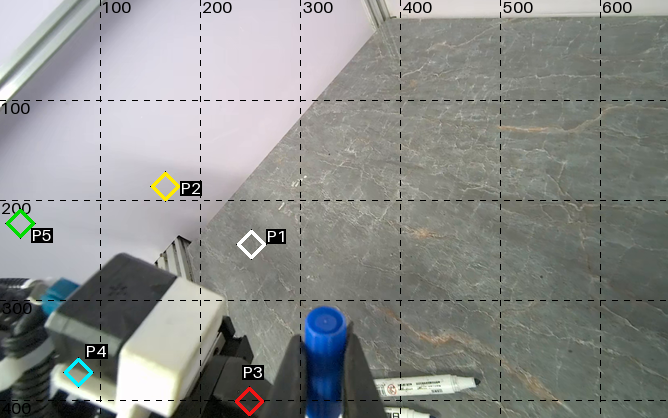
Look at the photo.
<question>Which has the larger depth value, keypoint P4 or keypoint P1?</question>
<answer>keypoint P1</answer>
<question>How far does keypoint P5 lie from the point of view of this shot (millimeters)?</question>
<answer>486 millimetres</answer>
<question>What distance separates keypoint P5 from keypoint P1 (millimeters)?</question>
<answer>432 millimetres</answer>
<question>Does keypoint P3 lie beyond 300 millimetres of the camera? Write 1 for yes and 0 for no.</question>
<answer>0</answer>
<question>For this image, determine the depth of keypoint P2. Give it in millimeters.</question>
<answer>590 millimetres</answer>
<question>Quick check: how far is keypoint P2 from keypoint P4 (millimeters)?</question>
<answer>578 millimetres</answer>
